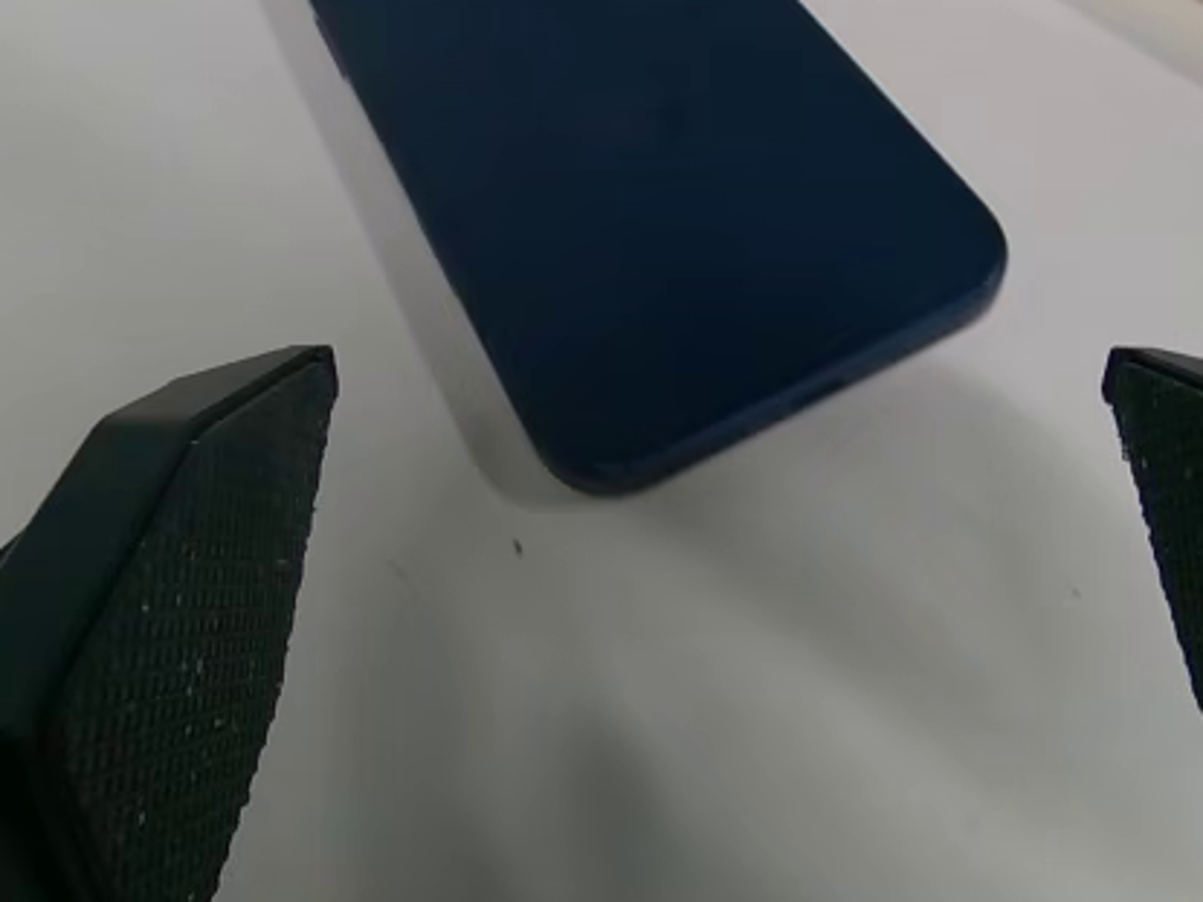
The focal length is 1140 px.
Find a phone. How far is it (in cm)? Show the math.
Position in the image: (621, 137)
Opposite edges: (412, 204), (799, 5)
Apparent size = sqrt((799 - 412)**2 + (204 - 5)**2) = 435 px
Physical size ~ 7.2 cm
Depth = focal length * physical size / apparent size = 1140 * 7.2 / 435 = 18.9 cm
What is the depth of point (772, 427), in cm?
15.2
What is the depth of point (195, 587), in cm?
7.2
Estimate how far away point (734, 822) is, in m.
0.127
